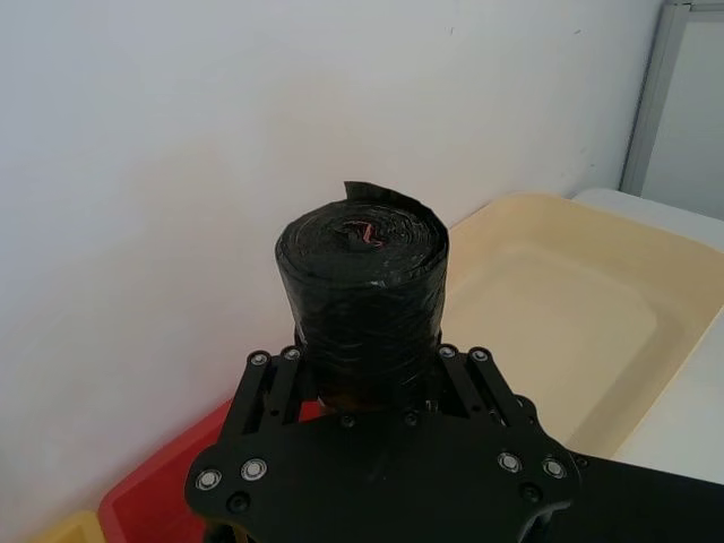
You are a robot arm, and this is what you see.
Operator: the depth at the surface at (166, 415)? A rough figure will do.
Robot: Looks like 36 cm.
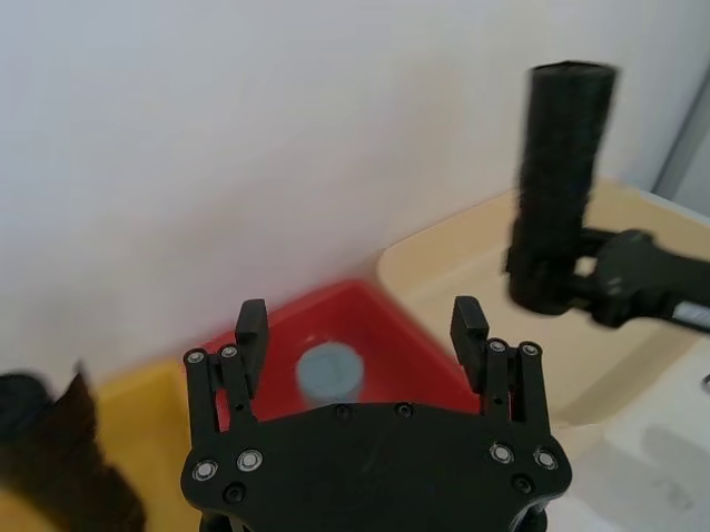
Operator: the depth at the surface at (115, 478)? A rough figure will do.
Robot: Looks like 28 cm.
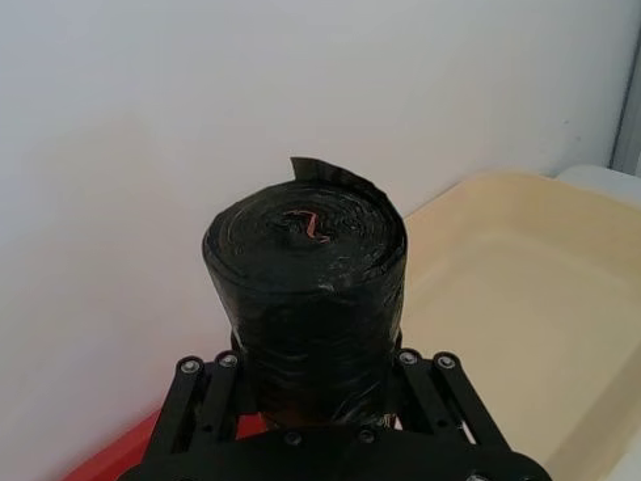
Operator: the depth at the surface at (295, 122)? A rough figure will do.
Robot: Looks like 38 cm.
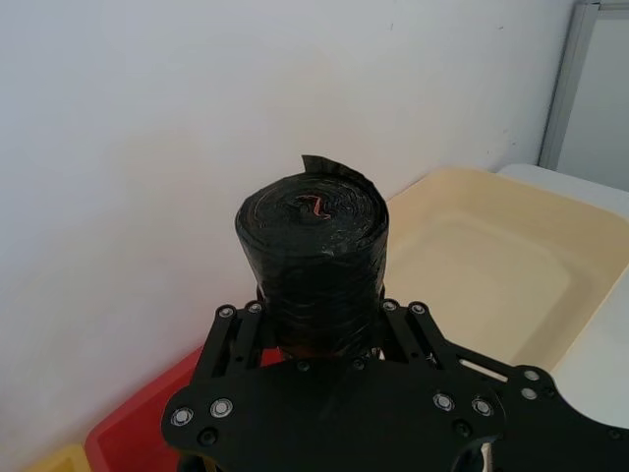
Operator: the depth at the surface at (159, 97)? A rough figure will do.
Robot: Looks like 28 cm.
